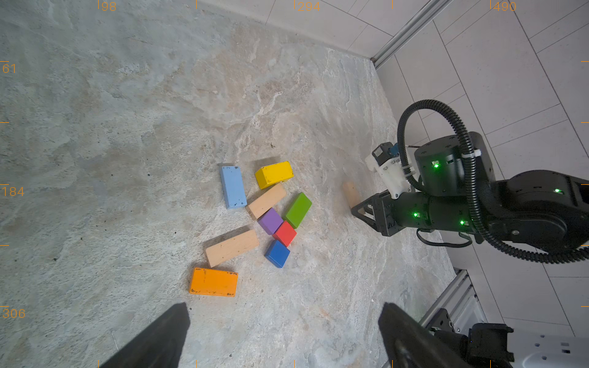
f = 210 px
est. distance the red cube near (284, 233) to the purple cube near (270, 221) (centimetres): 3
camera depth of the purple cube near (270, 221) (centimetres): 33
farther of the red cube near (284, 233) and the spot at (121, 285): red cube near (284, 233)
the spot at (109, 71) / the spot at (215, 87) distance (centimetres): 14
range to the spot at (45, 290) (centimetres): 20
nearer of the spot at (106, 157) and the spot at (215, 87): spot at (106, 157)
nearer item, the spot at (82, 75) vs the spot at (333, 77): spot at (82, 75)
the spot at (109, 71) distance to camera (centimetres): 28
